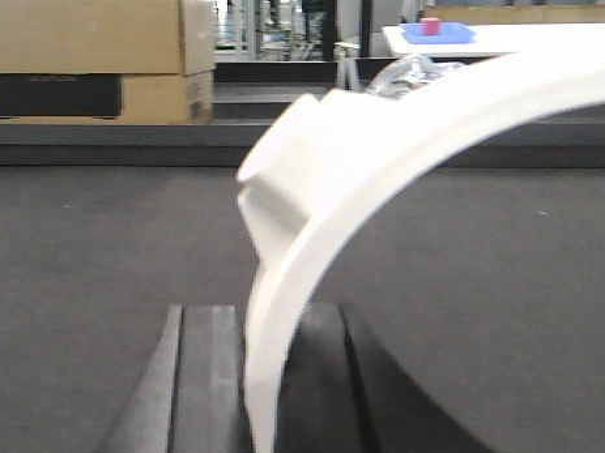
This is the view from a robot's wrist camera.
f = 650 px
Question: distance camera the surface at (x=187, y=430)
Answer: 8.2 cm.

Question: The surface at (x=101, y=65) or the surface at (x=258, y=226): which one is nearer the camera?
Answer: The surface at (x=258, y=226).

Question: Estimate depth: the surface at (x=285, y=257).
Answer: 8.6 cm.

Question: What's the extra depth of the surface at (x=85, y=199) beyond the surface at (x=426, y=272)?
Answer: 20.0 cm.

Question: what is distance of the surface at (x=183, y=437) to the camera
Answer: 8.1 cm.

